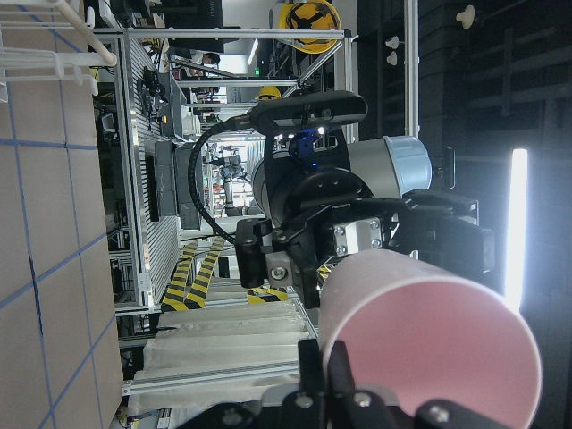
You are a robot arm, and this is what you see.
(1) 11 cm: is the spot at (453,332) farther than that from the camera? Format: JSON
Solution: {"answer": true}
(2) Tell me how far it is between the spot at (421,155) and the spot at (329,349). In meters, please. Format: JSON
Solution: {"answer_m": 0.335}
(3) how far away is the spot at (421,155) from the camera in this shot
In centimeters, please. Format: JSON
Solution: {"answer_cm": 43.2}
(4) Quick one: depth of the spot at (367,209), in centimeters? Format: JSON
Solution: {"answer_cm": 25.9}
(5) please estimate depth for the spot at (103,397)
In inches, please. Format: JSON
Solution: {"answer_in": 41.5}
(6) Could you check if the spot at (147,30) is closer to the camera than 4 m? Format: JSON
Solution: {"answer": true}
